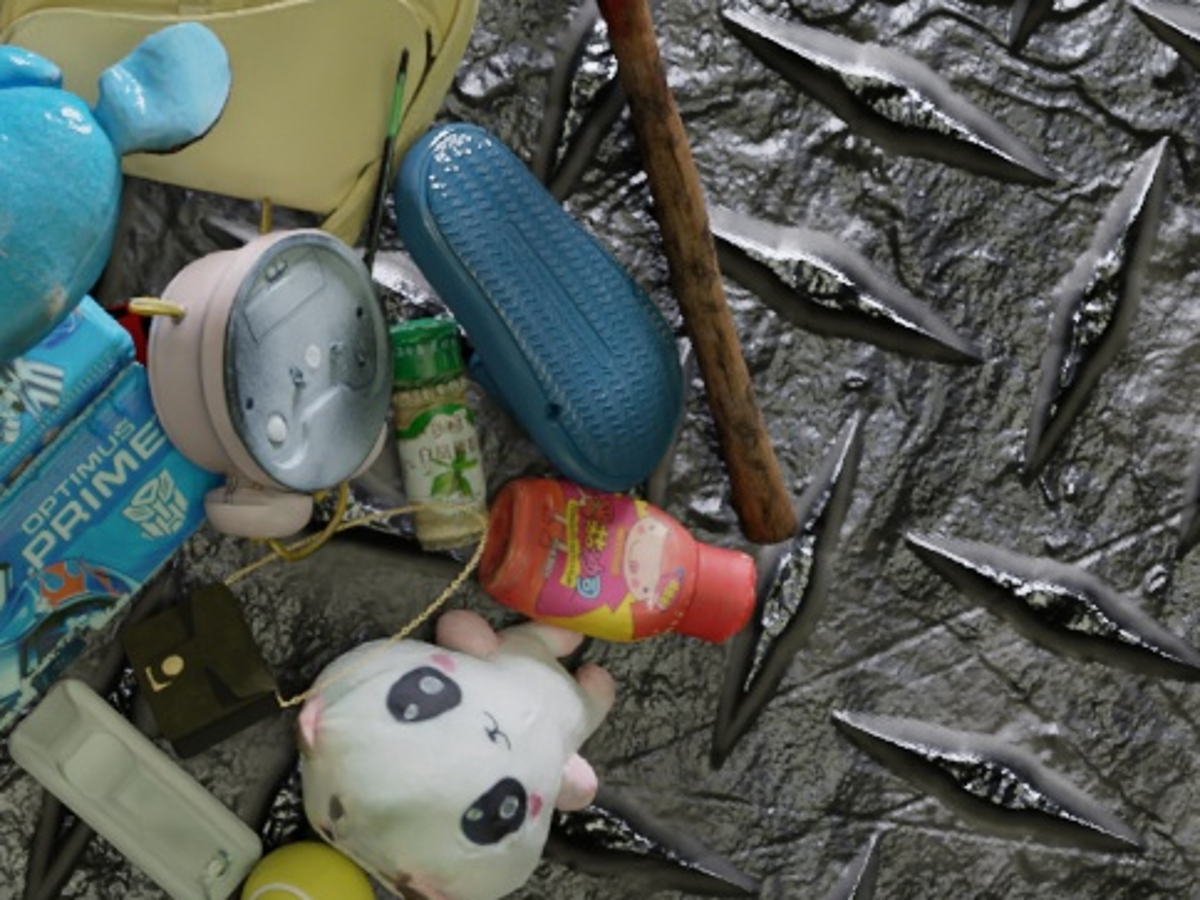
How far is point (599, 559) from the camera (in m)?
1.10
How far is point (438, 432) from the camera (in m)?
1.08
